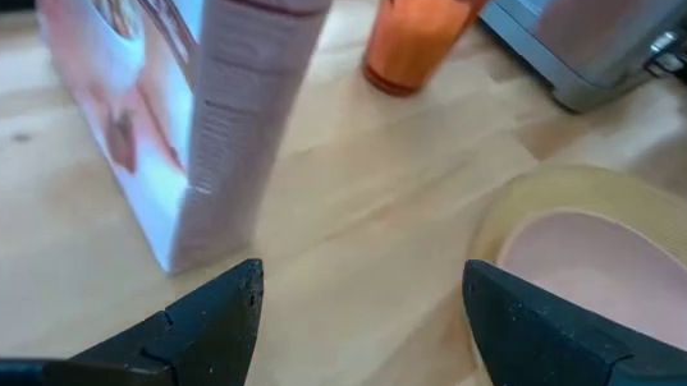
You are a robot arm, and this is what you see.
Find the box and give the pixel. (x=214, y=101)
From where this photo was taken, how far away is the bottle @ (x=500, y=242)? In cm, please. I'd need a view that shows the bottle, and this one doesn't.
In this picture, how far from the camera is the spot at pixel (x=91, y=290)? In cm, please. 20.0 cm
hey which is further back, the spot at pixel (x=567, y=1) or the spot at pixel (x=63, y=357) the spot at pixel (x=567, y=1)
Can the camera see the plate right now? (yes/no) yes
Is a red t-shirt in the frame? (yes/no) no
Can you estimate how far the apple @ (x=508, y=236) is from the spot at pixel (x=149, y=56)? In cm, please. I don't see an apple.
